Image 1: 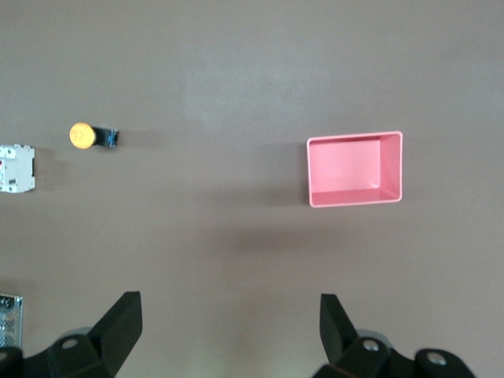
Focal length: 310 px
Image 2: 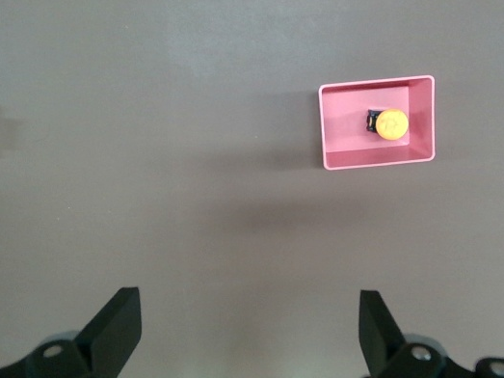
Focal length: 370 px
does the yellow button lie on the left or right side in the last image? right
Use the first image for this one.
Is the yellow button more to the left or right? left
